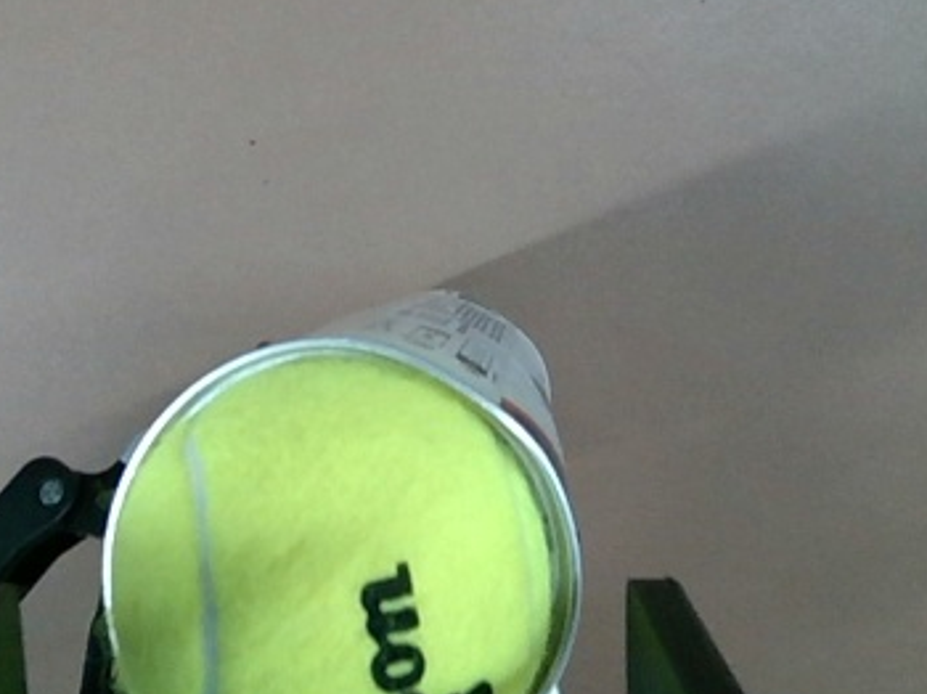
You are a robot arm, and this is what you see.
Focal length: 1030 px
**Question:** As pictured, is the can at (501, 393) to the left or the right of the gripper fingers?
[A] right
[B] left
**Answer:** A

**Question:** In the image, going from the tennis ball at (329, 568) to the can at (501, 393), is the direction up or down?
[A] down
[B] up
**Answer:** B

**Question:** Versus the tennis ball at (329, 568), is the can at (501, 393) further right or further left in the image?
[A] right
[B] left
**Answer:** A

